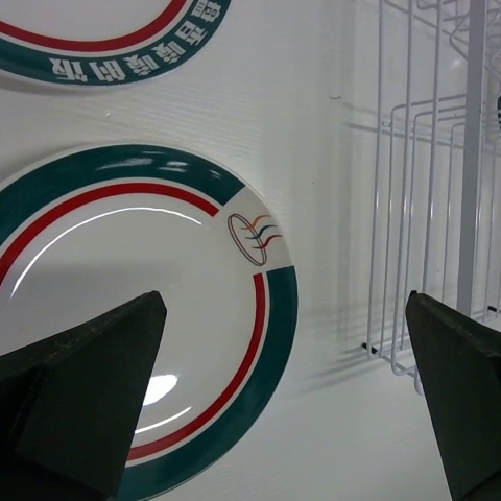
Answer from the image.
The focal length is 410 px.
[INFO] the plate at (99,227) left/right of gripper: left
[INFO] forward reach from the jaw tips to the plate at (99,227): 70mm
